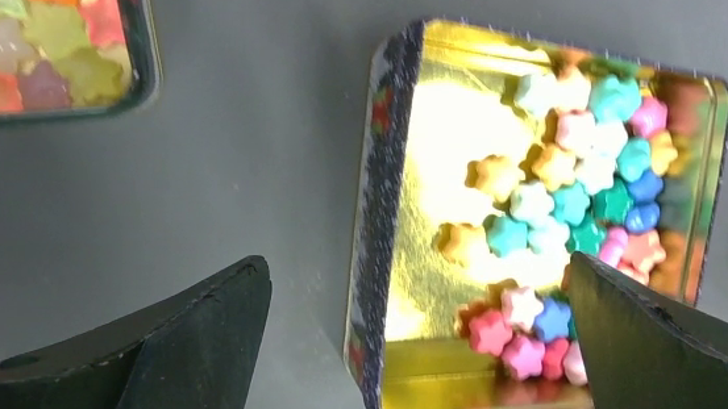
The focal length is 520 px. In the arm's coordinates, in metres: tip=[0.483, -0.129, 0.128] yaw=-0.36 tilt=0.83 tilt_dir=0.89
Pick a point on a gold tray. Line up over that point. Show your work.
Gold tray: at (446, 76)
Spot straight below the gripper: (346, 222)
Offset right in the image ≈ 0.049 m
Offset up in the image ≈ 0.071 m
Image right, in the arm's axes = (cos(yaw), sin(yaw)) = (cos(-0.36), sin(-0.36)) = (0.936, -0.352)
Image up, in the arm's axes = (-sin(yaw), cos(yaw)) = (0.352, 0.936)
Move = offset right × image right + offset up × image up = 0.049 × (0.936, -0.352) + 0.071 × (0.352, 0.936) = (0.071, 0.049) m
Target = tip + move = (0.483, -0.129) + (0.071, 0.049) = (0.554, -0.080) m
Length of the move = √(0.071² + 0.049²) = 0.086 m
Lined up already (within 0.02 m)? 0.086 ≥ 0.02, so no
